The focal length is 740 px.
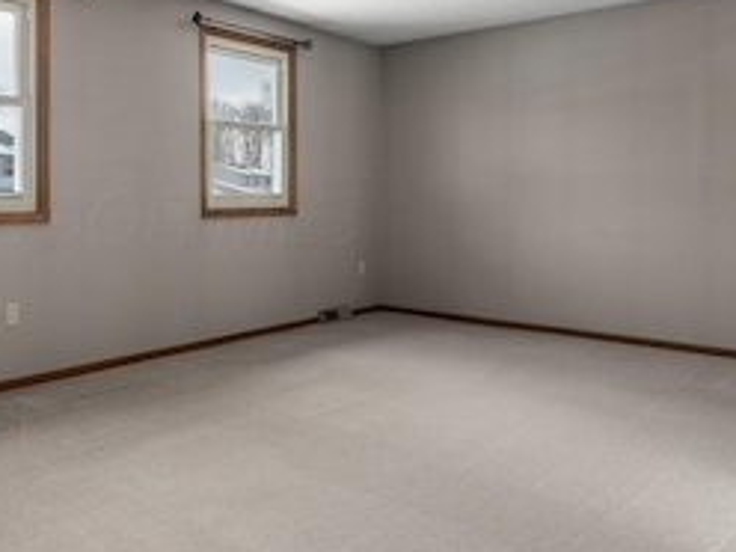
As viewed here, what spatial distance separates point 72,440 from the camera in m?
3.02

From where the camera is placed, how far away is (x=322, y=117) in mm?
6136

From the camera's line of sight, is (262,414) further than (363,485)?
Yes

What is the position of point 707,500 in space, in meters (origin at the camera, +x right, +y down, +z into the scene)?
(1.09, 0.75, 3.01)

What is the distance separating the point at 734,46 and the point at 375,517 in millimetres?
4344

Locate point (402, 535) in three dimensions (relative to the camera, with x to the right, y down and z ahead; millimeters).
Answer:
(62, 796, 2462)

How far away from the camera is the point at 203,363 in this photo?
4.59 meters

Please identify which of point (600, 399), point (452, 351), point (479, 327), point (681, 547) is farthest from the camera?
point (479, 327)

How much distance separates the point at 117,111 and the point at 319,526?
2890 mm

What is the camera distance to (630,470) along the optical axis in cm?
325

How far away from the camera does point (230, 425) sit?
3398 millimetres

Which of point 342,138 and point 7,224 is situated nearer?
point 7,224

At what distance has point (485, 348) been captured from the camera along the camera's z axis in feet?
18.1

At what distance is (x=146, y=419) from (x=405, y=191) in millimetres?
3962

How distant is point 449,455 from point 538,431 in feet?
1.91

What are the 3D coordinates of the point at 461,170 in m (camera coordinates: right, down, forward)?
(0.68, -0.91, 6.54)

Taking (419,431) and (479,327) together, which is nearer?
(419,431)

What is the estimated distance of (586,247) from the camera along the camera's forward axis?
609 cm

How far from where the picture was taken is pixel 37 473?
2.64 m

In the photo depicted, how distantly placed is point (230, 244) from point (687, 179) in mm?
3118

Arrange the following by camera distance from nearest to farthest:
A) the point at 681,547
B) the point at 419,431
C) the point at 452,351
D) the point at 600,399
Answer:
the point at 681,547 < the point at 419,431 < the point at 600,399 < the point at 452,351

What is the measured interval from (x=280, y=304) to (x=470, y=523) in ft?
11.2

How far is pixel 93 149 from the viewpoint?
4.11 metres
